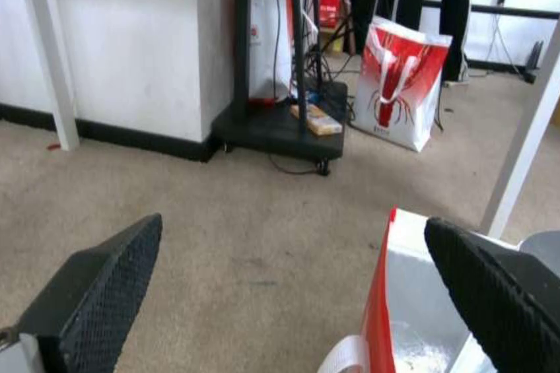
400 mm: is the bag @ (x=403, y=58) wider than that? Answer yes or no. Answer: No
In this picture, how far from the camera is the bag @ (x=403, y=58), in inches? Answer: 44.0
